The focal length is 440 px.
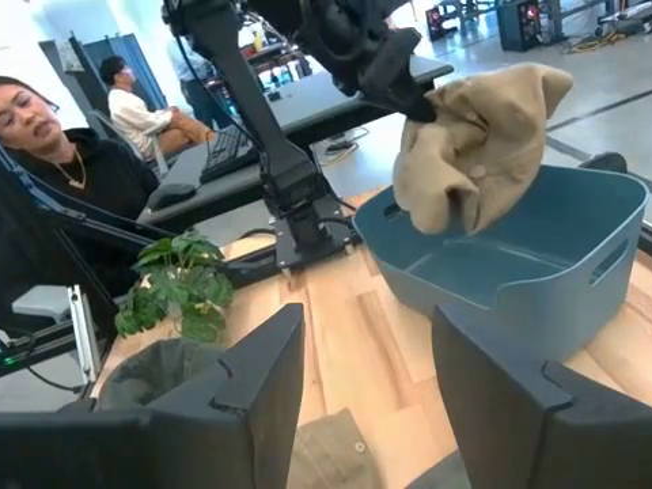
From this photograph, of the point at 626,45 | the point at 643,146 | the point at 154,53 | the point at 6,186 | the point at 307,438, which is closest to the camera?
the point at 307,438

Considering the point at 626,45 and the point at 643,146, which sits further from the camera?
the point at 626,45

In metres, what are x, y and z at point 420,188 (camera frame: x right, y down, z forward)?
(0.086, -0.051, 0.400)

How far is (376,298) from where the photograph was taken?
0.58m

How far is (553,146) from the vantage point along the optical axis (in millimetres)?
2718

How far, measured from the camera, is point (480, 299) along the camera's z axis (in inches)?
19.74

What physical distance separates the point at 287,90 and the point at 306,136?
420 mm

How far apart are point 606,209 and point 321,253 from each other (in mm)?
388

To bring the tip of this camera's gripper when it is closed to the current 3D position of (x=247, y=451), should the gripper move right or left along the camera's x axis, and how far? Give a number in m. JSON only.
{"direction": "left", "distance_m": 0.022}

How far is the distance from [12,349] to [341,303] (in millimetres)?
599

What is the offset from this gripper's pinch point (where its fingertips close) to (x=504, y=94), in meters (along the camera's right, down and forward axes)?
(0.141, -0.147, 0.265)

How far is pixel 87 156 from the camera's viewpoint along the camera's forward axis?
1.03 metres

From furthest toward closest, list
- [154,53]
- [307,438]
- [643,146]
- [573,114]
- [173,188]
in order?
1. [154,53]
2. [573,114]
3. [643,146]
4. [173,188]
5. [307,438]

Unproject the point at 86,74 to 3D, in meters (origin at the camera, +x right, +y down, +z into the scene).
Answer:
(-2.072, -1.475, 3.818)

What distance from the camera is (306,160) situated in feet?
2.13

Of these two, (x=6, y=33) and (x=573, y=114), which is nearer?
(x=573, y=114)

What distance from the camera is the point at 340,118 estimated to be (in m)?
0.96

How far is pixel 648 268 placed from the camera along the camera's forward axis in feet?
1.51

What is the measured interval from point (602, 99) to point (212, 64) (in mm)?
3265

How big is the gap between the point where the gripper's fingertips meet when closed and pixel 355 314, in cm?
46.3

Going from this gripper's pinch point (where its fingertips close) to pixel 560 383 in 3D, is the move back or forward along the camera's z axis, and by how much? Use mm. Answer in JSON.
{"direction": "back", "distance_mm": 42}

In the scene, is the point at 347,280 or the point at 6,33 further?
the point at 6,33

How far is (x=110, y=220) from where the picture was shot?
68.6cm

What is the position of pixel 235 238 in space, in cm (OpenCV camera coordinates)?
(-18.3, -1.2, 89.9)

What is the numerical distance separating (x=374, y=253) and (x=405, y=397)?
0.17 meters

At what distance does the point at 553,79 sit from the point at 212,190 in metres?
0.78

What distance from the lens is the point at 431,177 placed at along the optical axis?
392 mm
